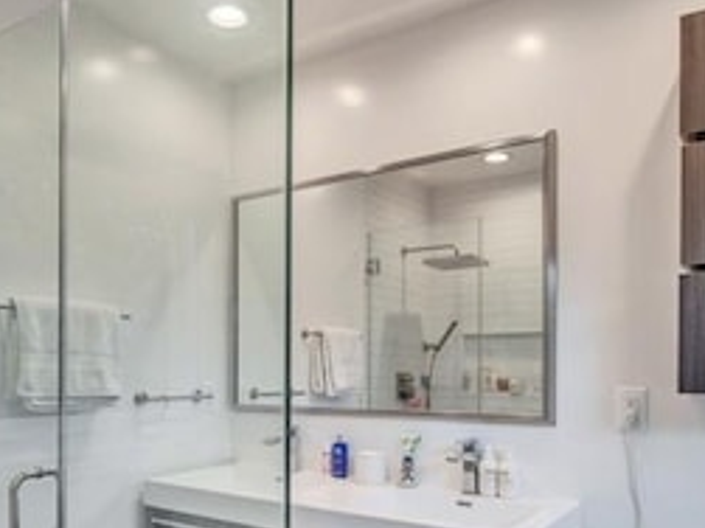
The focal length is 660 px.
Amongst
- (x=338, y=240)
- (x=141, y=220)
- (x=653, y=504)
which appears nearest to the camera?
(x=653, y=504)

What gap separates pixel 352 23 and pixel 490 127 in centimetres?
62

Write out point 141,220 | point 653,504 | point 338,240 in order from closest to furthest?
point 653,504
point 141,220
point 338,240

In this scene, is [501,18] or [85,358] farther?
[501,18]

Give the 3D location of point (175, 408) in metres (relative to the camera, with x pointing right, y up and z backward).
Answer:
(-0.58, -0.49, -2.14)

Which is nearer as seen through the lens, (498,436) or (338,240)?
(498,436)

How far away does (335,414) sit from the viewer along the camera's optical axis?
236 cm

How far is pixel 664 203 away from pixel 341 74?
4.11 ft

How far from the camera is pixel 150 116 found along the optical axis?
2.17 m

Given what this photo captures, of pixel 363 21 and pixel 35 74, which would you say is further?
pixel 363 21

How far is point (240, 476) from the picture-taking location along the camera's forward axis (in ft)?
6.33

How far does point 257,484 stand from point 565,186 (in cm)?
128

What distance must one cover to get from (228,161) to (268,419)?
2.80ft

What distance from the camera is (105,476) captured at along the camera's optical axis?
1.92 metres

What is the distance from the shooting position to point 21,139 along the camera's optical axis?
198 cm

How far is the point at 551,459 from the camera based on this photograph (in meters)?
1.95

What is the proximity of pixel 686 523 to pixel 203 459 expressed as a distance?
1442 mm

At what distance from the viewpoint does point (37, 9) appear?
217 cm

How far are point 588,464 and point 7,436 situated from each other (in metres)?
1.70

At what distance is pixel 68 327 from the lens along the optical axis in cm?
190

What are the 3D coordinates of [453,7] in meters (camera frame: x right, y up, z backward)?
(0.33, 0.81, -2.34)

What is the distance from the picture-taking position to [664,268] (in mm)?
1869

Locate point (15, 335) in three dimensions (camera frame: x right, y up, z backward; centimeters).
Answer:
(-96, -22, -188)
